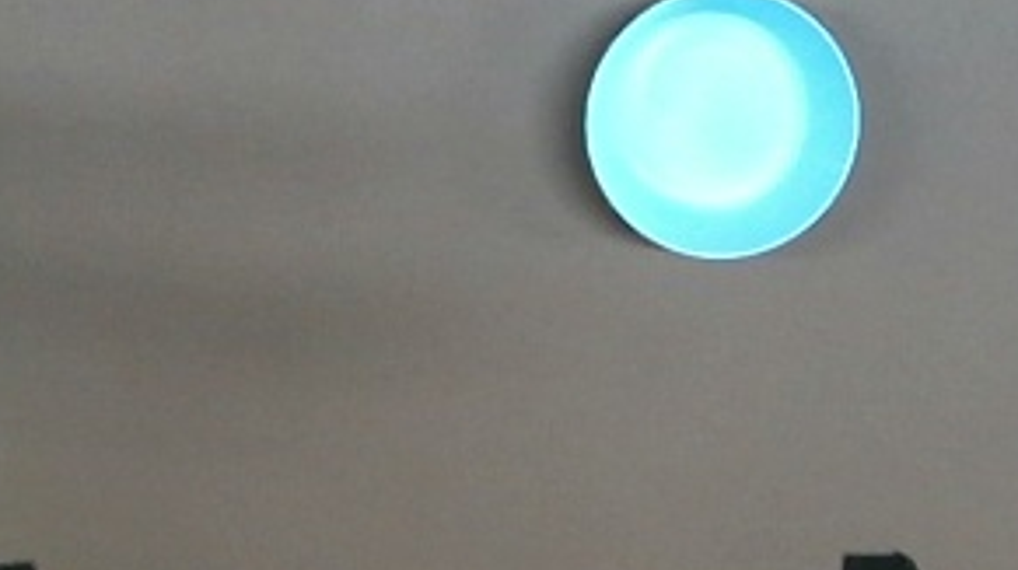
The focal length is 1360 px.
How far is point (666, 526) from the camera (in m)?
0.656
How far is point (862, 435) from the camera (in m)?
0.653
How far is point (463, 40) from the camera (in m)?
0.630
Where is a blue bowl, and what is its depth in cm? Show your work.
Pixel: (722, 99)
Edge pixels: (585, 122), (858, 122)
Size in pixels = 858 - 585 = 273 px
True size ≈ 12.2 cm
Distance = focal length × true size / size in pixels = 1360 × 12.2 / 273 = 60.8 cm
